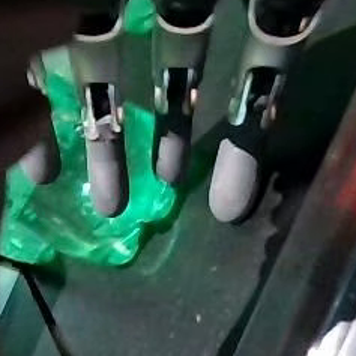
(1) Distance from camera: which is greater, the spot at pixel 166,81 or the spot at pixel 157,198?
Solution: the spot at pixel 157,198
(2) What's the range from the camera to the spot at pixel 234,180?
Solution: 15.3 centimetres
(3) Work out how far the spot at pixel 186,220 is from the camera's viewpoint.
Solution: 19.1 centimetres
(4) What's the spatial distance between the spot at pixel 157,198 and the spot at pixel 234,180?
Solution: 6.2 centimetres
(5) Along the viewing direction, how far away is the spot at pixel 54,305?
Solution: 24.4 centimetres
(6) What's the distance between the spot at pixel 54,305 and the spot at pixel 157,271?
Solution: 8.5 centimetres
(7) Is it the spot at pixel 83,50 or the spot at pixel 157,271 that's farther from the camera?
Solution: the spot at pixel 157,271
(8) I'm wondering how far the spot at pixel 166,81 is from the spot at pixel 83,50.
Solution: 2.7 centimetres
